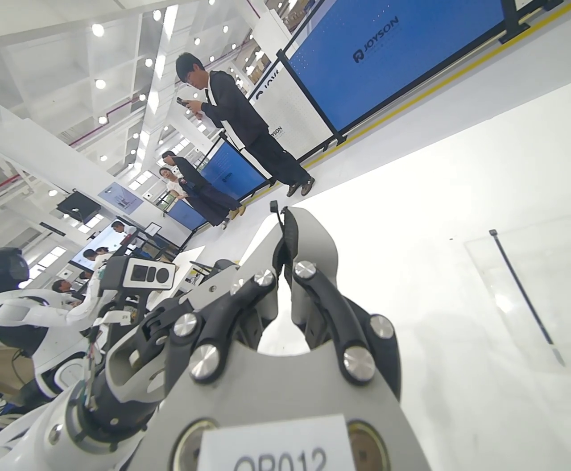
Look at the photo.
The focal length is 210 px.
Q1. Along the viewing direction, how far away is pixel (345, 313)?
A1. Estimated at 0.070 m.

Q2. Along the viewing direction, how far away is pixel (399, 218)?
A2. Estimated at 0.318 m.

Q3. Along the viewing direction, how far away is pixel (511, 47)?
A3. Estimated at 1.344 m.

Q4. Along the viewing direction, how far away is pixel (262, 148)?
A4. Estimated at 2.001 m.

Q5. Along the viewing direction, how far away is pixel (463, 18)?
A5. Estimated at 1.450 m.

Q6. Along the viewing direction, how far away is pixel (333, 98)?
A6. Estimated at 2.119 m.

